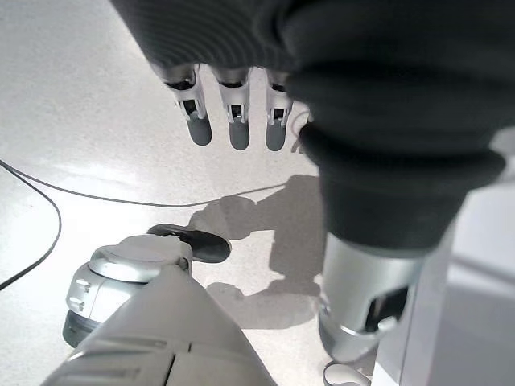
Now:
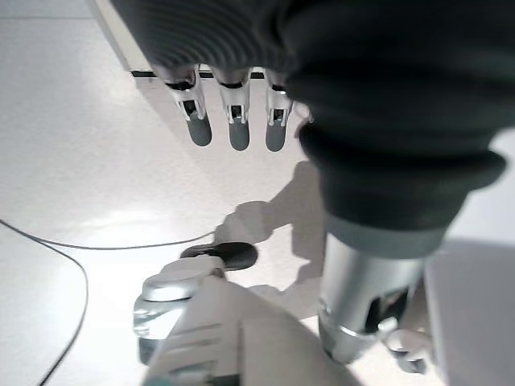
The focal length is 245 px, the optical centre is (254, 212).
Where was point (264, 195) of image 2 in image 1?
[254, 195]
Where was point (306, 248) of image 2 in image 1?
[280, 260]
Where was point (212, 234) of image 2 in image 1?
[189, 218]
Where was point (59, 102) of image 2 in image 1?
[73, 32]
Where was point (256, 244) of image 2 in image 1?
[231, 242]
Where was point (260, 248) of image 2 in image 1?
[233, 247]
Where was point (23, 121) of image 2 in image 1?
[28, 39]
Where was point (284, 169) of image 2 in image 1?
[282, 176]
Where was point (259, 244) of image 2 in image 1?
[234, 243]
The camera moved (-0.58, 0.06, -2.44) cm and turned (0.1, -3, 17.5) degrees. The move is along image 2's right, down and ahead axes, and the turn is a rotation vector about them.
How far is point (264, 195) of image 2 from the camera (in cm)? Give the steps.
In image 1: (254, 195)
Lens distortion: small
Corrected for the turn = (254, 195) rotated by (-0.1, 3, -17.5) degrees = (262, 194)
Shift in x = 262 − 264 = -2 px, too small to triangulate
Depth by eye ≈ 68.3 cm
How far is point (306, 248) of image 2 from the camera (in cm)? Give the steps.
In image 1: (280, 260)
Lens distortion: small
Corrected for the turn = (280, 260) rotated by (-0.1, 3, -17.5) degrees = (306, 249)
Shift in y = 249 − 248 = 1 px, too small to triangulate
Depth by eye ≈ 68.7 cm
